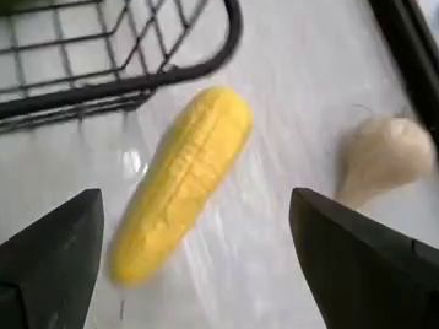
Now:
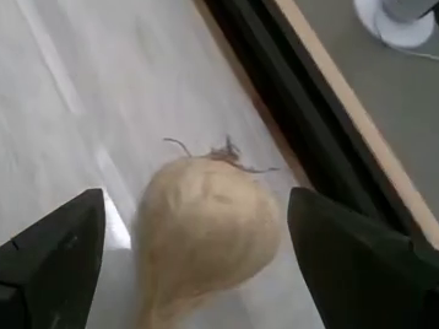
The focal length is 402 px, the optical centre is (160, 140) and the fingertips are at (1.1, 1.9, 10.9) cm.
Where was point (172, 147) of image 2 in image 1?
[359, 111]
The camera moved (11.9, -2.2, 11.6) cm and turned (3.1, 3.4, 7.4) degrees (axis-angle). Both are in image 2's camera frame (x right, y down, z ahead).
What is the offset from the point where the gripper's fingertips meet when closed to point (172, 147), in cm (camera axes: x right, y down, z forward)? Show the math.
In image 1: (359, 111)
Lens distortion: small
Corrected for the turn = (359, 111) rotated by (-3.1, -3.4, -7.4) degrees = (326, 110)
Disparity in x = 326 - 172 = 154 px
Pixels from centre = 326 - 160 = 166 px
Depth = (focal length · move right - pixels from centre · move ahead) / disparity = (402 · 11.9 - 166 · 11.6) / 154 = (4783.8 - 1925.6) / 154 = 2858.2 / 154 = 18.6 cm
Right of the camera = (x - centre x) · depth / focal length = (172 - 160) · 18.6 / 402 = 0.6 cm
Down from the camera = (y - centre y) · depth / focal length = (147 - 140) · 18.6 / 402 = 0.3 cm
Offset = (right, down, depth) - fingertips = (0.6, 0.3, 18.6) - (1.1, 1.9, 10.9) = (-0.5, -1.6, 7.7) cm
Would closing now pinch that exact spot? no
